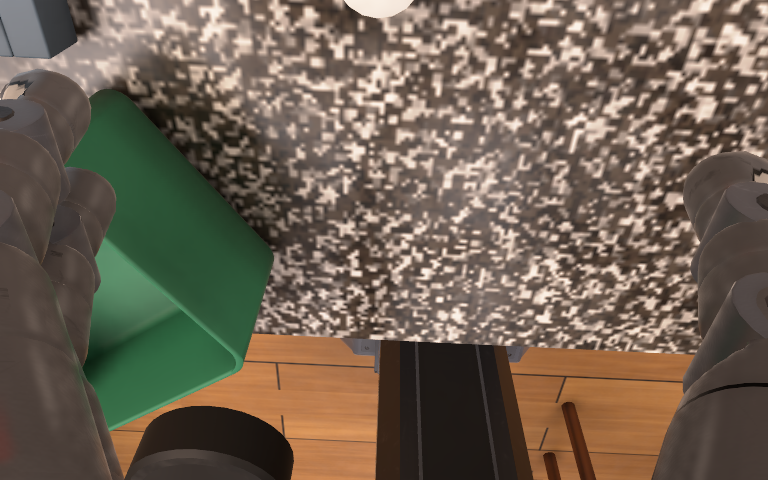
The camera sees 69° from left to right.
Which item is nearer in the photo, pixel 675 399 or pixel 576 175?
pixel 576 175

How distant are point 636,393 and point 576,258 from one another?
169.0 cm

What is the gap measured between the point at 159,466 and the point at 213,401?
90.0cm

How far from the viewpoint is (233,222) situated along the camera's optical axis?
281mm

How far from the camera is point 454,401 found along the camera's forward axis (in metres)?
1.038

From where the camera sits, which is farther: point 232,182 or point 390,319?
point 390,319

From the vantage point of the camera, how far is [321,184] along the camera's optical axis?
281 mm

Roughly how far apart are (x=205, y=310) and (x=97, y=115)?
0.092 metres

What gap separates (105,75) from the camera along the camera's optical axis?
0.251 metres

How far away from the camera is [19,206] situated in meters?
0.079

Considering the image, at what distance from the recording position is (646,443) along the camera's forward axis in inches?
75.63

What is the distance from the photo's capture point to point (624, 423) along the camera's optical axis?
1859 millimetres

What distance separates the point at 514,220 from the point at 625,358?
1.576 m

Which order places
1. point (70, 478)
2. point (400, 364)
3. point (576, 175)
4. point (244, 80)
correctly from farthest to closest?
point (400, 364) → point (576, 175) → point (244, 80) → point (70, 478)

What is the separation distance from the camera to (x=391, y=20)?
234 millimetres

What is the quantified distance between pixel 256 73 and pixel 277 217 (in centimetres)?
7.7

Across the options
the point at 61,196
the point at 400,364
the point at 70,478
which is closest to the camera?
the point at 70,478

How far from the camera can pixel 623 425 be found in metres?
1.865

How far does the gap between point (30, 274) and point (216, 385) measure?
185.4cm

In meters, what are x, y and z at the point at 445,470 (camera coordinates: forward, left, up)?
(0.924, -0.102, -0.383)

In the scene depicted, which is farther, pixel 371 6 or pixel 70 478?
pixel 371 6

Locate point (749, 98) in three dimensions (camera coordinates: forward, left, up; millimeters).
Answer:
(250, -164, 64)

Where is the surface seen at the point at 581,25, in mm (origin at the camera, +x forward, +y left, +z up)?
(233, -83, 90)
